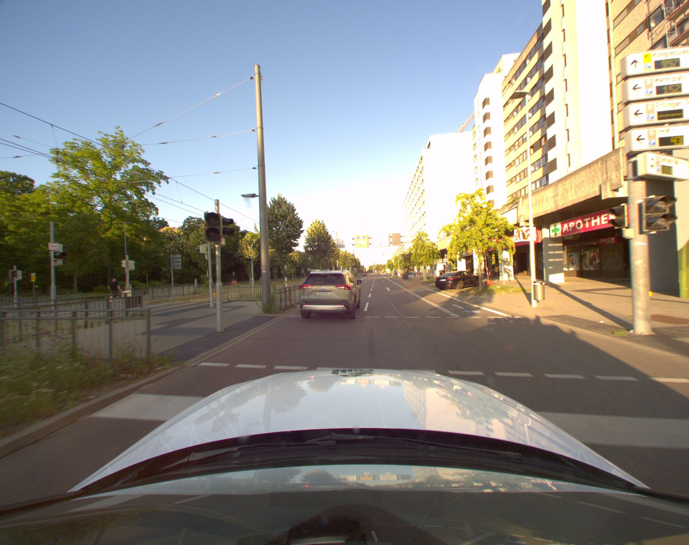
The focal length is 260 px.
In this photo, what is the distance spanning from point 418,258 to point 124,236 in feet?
122

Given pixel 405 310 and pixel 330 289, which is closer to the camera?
pixel 330 289

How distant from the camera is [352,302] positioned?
8030 millimetres

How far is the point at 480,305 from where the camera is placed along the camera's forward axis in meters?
12.3

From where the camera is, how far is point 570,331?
22.3ft

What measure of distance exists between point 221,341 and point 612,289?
18642 millimetres

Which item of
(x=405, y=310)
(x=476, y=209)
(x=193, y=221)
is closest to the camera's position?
(x=405, y=310)

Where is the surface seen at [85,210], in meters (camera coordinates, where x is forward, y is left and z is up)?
(29.58, 30.28, 6.79)

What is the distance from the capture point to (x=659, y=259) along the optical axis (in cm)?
1215

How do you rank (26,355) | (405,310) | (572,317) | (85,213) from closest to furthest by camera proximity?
(26,355), (572,317), (405,310), (85,213)

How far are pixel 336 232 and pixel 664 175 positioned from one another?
1410 inches

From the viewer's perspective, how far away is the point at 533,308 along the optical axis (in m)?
10.3

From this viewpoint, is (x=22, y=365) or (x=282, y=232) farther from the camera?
(x=282, y=232)

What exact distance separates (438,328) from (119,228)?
40.5m

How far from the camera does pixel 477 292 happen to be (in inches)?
652

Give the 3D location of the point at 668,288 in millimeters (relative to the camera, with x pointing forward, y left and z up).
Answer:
(12087, -14955, -785)

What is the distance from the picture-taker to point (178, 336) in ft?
22.1

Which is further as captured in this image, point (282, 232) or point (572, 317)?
point (282, 232)

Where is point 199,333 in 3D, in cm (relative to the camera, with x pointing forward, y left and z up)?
(713, 414, -170)

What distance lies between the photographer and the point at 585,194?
13870mm

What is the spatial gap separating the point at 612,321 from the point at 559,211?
49.1 feet

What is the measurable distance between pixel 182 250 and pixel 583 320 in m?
49.6

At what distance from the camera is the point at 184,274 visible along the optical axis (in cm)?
4300
